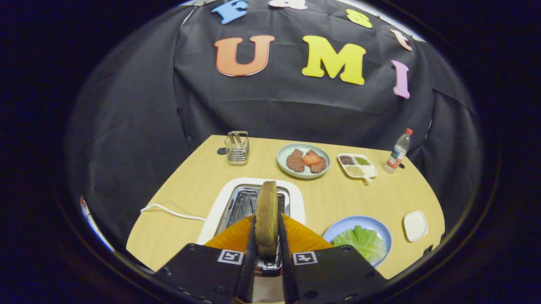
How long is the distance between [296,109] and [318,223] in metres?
0.58

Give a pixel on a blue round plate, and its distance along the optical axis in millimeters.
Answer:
(363, 221), 239 millimeters

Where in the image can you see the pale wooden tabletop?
(180,187)

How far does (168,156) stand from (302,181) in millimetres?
724

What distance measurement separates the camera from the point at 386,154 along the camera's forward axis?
55.9cm

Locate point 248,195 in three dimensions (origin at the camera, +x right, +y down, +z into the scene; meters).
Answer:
(-0.034, 0.074, 0.197)

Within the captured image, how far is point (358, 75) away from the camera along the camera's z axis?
0.51m

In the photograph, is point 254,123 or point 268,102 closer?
point 268,102

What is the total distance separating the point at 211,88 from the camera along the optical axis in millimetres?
602

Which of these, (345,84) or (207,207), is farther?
(345,84)

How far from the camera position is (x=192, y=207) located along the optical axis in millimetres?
291

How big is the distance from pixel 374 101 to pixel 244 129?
0.76 m

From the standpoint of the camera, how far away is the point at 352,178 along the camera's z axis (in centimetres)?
42.0

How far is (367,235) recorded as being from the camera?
0.644 ft

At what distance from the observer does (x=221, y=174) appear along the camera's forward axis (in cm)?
42.5

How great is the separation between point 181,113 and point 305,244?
0.86 meters

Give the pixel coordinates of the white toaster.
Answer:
[298, 200]

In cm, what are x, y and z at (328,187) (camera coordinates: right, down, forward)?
(17.6, 12.2, 38.5)

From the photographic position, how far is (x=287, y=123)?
704mm

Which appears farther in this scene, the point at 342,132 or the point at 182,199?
the point at 342,132
